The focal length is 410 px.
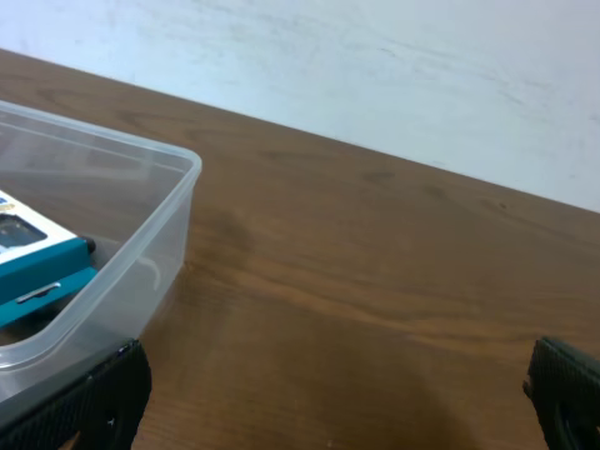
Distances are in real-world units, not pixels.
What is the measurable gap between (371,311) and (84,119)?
0.428 m

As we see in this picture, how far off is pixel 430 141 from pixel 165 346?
0.452m

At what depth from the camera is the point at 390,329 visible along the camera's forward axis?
325 millimetres

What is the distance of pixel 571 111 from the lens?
506 millimetres

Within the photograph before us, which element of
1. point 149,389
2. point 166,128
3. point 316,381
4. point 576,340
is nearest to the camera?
point 149,389

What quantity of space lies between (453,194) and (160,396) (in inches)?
16.98

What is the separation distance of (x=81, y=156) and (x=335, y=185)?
276 mm

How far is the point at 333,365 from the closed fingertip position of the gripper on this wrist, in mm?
207

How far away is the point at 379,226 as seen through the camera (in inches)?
17.46

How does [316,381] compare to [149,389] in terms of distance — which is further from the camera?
[316,381]

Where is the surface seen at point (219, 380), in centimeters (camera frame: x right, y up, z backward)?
(-5.2, -10.1, -26.7)

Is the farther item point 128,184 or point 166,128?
point 166,128

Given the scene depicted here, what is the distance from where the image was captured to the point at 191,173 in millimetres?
276

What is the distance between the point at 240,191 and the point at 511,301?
0.987ft

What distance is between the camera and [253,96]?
1.971ft

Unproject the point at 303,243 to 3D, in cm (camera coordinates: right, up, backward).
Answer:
(0.4, -1.8, -39.8)

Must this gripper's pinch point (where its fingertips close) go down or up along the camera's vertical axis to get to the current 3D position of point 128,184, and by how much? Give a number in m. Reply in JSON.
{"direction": "up", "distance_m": 0.066}

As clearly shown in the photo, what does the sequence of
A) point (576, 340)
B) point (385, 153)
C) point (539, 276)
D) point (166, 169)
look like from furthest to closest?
1. point (385, 153)
2. point (539, 276)
3. point (576, 340)
4. point (166, 169)

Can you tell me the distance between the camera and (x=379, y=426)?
25.8 centimetres

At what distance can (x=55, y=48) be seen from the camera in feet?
2.078

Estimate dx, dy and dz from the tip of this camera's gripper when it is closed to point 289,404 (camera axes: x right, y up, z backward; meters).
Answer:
(-0.014, -0.080, -0.166)

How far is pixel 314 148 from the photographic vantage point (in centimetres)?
57.2

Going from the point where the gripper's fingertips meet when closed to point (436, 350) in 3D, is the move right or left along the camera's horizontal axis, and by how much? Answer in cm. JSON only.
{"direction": "right", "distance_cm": 10.2}

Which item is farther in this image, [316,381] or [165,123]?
[165,123]

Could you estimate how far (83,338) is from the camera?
19.3cm

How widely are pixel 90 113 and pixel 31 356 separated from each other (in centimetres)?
45.1

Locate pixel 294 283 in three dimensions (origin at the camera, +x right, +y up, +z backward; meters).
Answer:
(-0.004, -0.050, -0.351)
